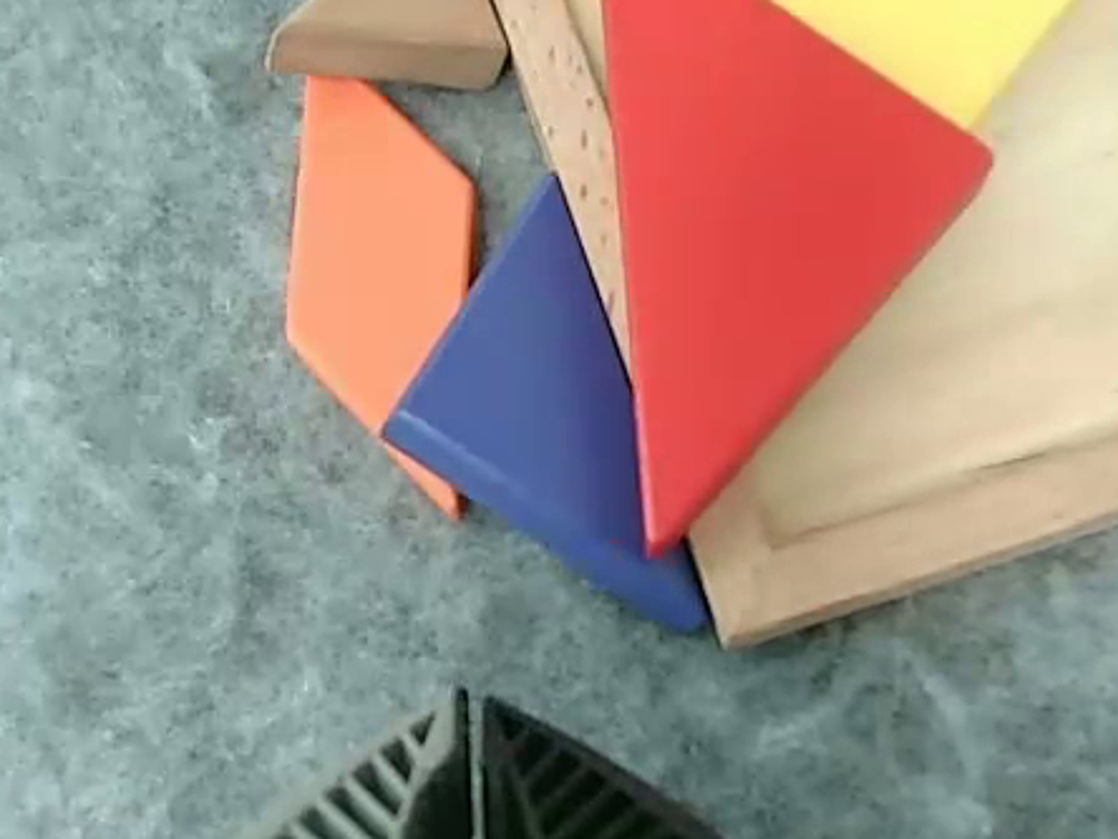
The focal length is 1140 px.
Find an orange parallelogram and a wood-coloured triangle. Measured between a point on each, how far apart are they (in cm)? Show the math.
Orange parallelogram: pixel (376, 255), depth ≈ 14.9 cm
Wood-coloured triangle: pixel (401, 26), depth ≈ 15.1 cm
Difference in the image plane ≈ 3.1 cm
Depth difference = 15.1 - 14.9 = 0.2 cm
Straight-line distance = sqrt(difference in the image plane^2 + depth difference^2) = sqrt(3.1^2 + 0.2^2) = 3.1 cm
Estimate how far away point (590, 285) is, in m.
0.14
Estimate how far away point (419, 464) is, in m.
0.14
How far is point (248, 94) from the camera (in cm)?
15.6
